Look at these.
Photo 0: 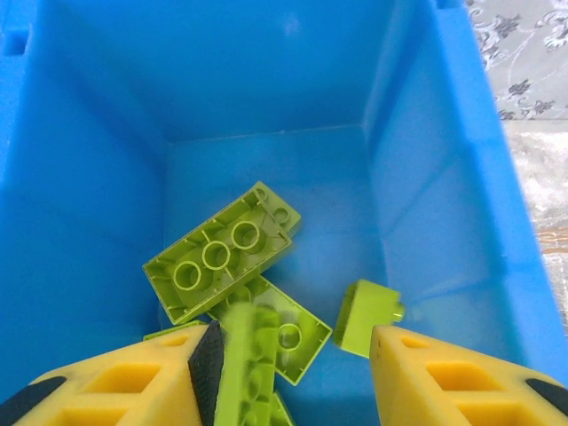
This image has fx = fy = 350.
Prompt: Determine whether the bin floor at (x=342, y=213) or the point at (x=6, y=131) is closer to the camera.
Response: the point at (x=6, y=131)

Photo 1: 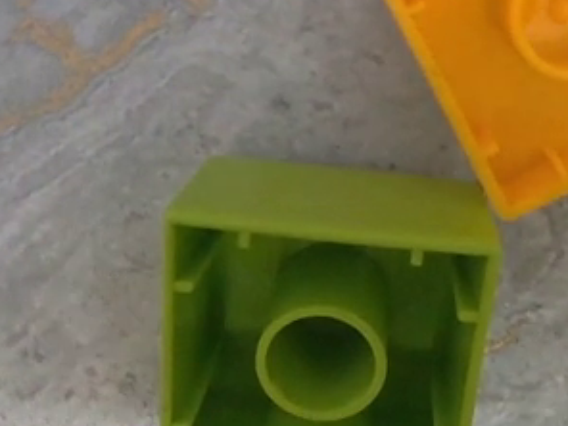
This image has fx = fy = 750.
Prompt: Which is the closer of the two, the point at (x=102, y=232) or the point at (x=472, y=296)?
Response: the point at (x=472, y=296)

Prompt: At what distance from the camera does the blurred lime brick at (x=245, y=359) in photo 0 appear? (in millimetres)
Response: roughly 148 mm

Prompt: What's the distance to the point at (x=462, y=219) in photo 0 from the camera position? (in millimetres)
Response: roughly 102 mm

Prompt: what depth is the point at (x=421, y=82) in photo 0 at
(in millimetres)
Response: roughly 122 mm

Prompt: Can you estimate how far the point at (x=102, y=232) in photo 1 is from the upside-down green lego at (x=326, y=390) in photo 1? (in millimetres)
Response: roughly 37 mm

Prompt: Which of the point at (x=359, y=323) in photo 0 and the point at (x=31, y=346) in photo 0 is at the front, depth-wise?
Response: the point at (x=31, y=346) in photo 0

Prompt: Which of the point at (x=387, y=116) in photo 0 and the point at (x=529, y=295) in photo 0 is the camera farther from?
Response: the point at (x=387, y=116) in photo 0

